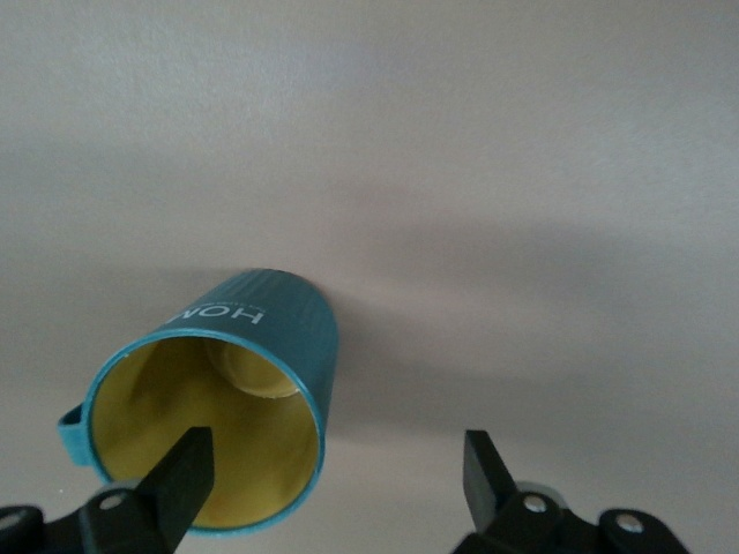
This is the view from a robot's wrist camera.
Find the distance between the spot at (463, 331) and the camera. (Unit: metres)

Somewhere near 0.246 metres.

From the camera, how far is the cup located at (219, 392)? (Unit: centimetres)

Roughly 23.9 centimetres.

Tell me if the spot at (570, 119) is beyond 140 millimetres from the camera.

yes

